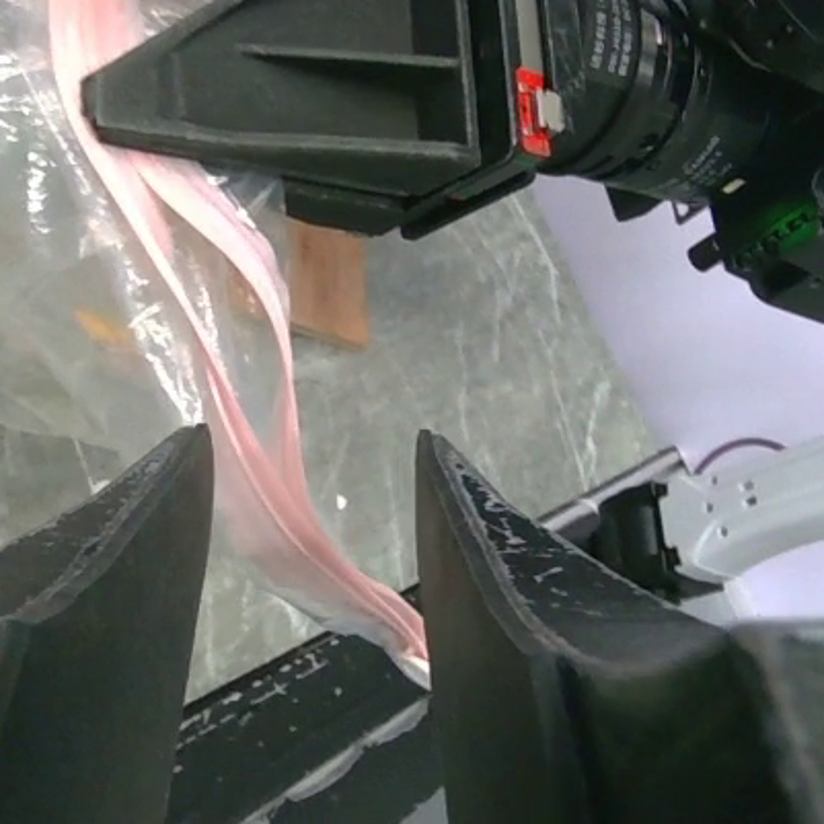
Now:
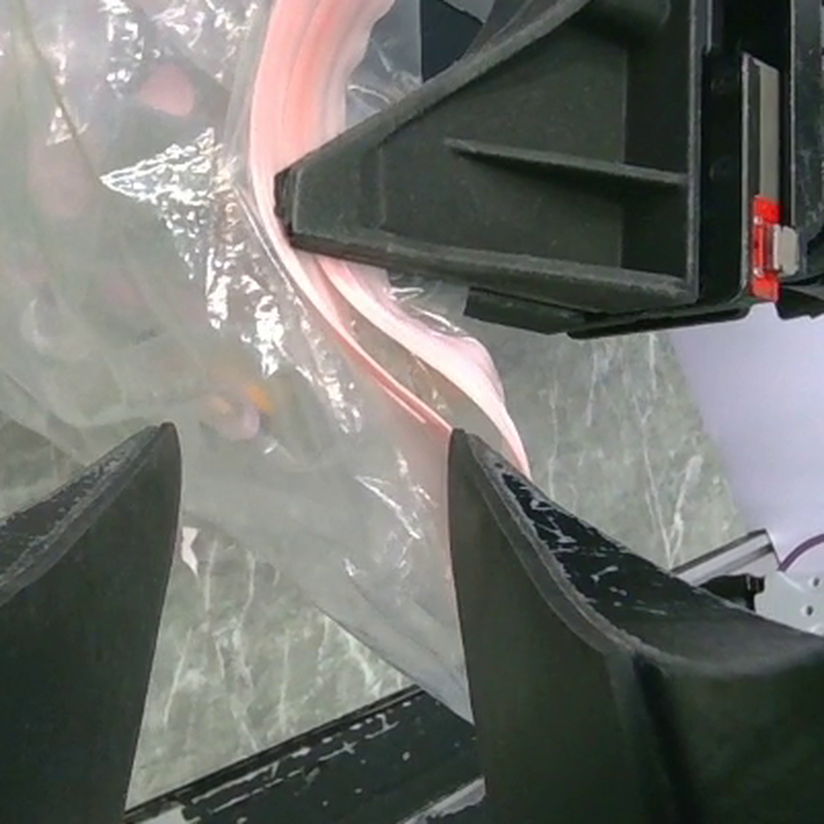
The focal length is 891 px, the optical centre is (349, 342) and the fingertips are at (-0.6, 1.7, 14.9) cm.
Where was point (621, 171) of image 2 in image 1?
[400, 60]
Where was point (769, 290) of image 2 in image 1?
[544, 151]
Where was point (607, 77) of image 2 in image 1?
out of view
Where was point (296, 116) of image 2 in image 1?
[95, 29]
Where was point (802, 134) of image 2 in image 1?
[556, 14]
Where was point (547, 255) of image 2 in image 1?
[338, 134]
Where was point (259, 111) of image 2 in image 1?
[57, 27]
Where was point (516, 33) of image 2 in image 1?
out of view
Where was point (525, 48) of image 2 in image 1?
out of view
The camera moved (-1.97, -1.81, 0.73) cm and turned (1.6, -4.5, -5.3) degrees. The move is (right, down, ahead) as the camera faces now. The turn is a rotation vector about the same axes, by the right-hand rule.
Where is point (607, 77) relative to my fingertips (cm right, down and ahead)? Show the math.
In image 1: out of view, so can't triangulate
Estimated depth ≈ 18.3 cm
Right of the camera = (x − centre x) × depth / focal length = (607 − 349) × 18.3 / 891 = 5.3 cm
Down from the camera = (y − centre y) × depth / focal length = (77 − 342) × 18.3 / 891 = -5.4 cm
Offset = (right, down, depth) − fingertips = (5.3, -5.4, 18.3) − (-0.6, 1.7, 14.9) = (5.9, -7.1, 3.4) cm
Between the fingers? no
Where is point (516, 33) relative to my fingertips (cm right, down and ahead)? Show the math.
In image 1: out of view, so can't triangulate
Estimated depth ≈ 16.6 cm
Right of the camera = (x − centre x) × depth / focal length = (516 − 349) × 16.6 / 891 = 3.1 cm
Down from the camera = (y − centre y) × depth / focal length = (33 − 342) × 16.6 / 891 = -5.8 cm
Offset = (right, down, depth) − fingertips = (3.1, -5.8, 16.6) − (-0.6, 1.7, 14.9) = (3.7, -7.5, 1.7) cm
Between the fingers? no
